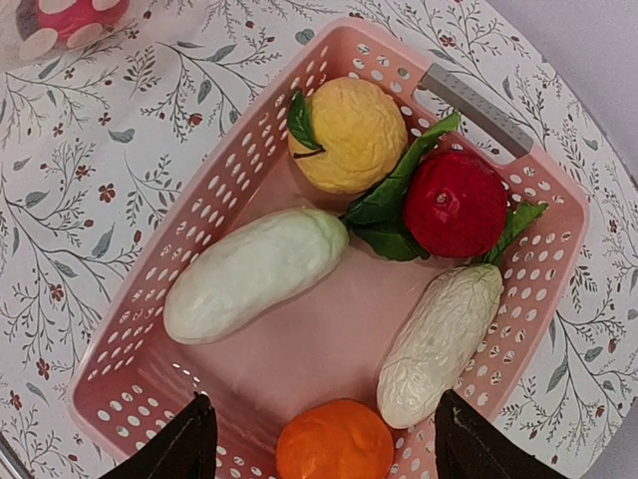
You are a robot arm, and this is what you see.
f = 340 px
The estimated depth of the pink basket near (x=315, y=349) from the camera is 23.2 cm.
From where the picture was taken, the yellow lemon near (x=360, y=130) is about 17.7 cm away.
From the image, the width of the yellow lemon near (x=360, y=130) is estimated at 6.8 cm.
